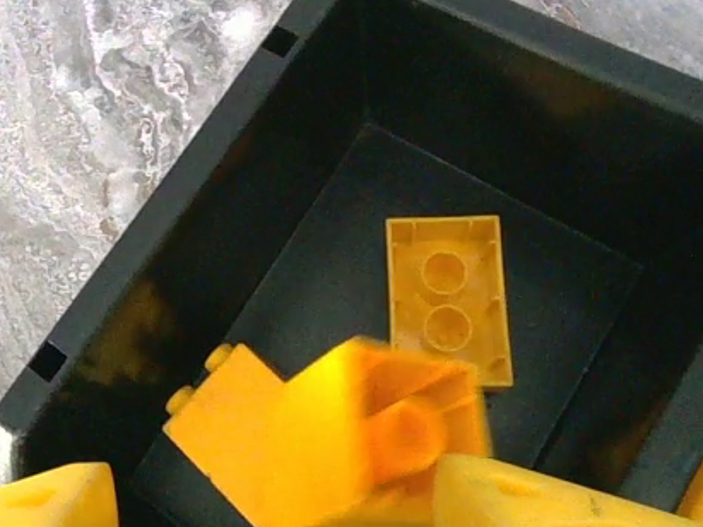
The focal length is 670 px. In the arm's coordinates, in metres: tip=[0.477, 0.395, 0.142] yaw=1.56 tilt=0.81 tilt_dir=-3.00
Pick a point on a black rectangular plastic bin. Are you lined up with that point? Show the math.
Black rectangular plastic bin: at (178, 178)
Spot straight below the gripper: (309, 490)
Error right in the image: about -0.026 m
Error up in the image: about 0.067 m
Image right, in the arm's axes = (cos(yaw), sin(yaw)) = (cos(1.56), sin(1.56)) = (0.011, 1.000)
Image up, in the arm's axes = (-sin(yaw), cos(yaw)) = (-1.000, 0.011)
Move = error right * image right + error up * image up = -0.026 * (0.011, 1.000) + 0.067 * (-1.000, 0.011) = (-0.067, -0.025) m
New position = tip + move = (0.477, 0.395) + (-0.067, -0.025) = (0.410, 0.370) m
Length of the move = sqrt((-0.067)^2 + (-0.025)^2) = 0.072 m
Lined up (within 0.02 m)? 0.072 >= 0.02, so no
